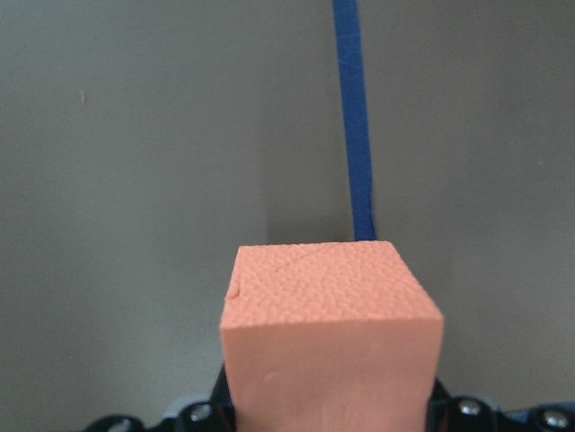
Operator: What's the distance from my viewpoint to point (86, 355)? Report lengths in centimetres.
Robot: Somewhere near 20.6 cm.
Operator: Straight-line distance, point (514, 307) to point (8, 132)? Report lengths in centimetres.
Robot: Estimated: 23.9 cm.
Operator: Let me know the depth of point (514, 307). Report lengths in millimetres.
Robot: 183 mm, roughly.
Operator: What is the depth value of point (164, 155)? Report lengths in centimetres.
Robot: Roughly 18.4 cm from the viewpoint.
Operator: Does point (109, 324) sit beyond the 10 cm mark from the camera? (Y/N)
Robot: Y
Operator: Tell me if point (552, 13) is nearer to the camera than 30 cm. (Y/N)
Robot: Y
